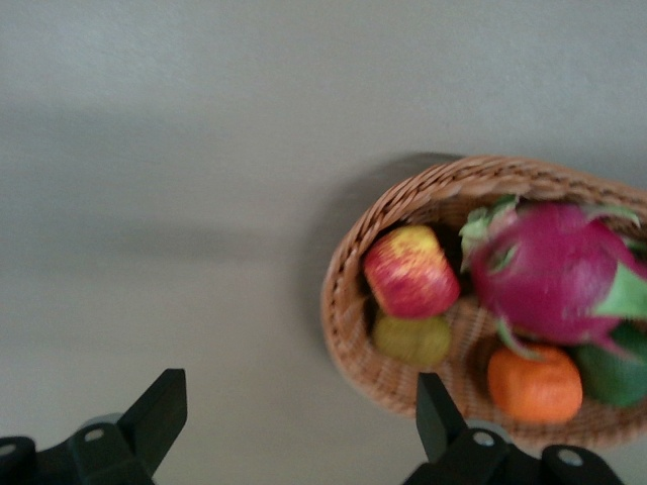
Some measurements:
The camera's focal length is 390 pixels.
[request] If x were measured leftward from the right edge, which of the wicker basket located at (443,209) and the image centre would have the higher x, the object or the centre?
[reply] The centre.
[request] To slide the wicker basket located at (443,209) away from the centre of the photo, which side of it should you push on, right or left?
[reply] Left.
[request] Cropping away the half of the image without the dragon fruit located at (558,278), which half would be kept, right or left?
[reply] Right.
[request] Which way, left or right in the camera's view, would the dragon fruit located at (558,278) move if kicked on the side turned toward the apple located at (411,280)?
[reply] Right.
